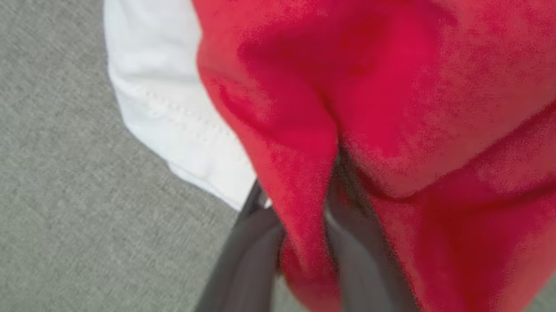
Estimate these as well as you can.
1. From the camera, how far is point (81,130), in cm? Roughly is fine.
Its depth is about 14 cm.
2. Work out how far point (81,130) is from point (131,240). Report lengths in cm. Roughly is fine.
4 cm
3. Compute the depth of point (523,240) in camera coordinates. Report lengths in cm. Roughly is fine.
9 cm from the camera.
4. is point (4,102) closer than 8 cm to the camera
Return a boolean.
False
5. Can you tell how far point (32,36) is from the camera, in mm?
Approximately 138 mm.
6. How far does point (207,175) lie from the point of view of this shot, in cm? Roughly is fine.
Estimated at 12 cm.
